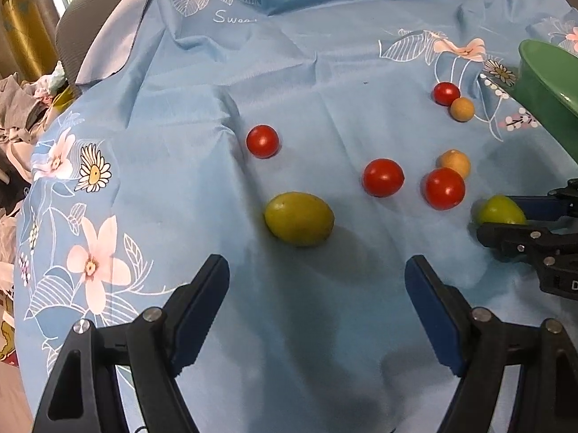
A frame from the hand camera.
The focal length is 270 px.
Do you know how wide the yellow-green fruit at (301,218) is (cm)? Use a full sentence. The breadth of the yellow-green fruit at (301,218) is about 4.4 centimeters.
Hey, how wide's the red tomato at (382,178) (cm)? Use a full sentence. The real width of the red tomato at (382,178) is roughly 3.1 centimeters.
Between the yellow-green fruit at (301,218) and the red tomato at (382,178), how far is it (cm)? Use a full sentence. The straight-line distance between the red tomato at (382,178) and the yellow-green fruit at (301,218) is 6.6 centimeters.
